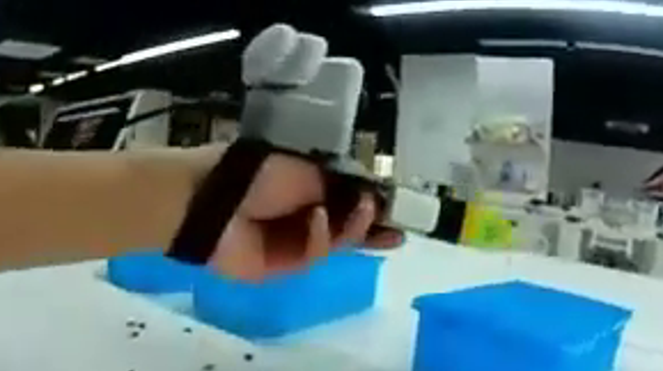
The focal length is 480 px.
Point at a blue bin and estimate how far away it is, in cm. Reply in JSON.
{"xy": [336, 289], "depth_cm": 44.1}
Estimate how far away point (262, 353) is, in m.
0.358
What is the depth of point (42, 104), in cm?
466.7
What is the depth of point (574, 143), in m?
4.491
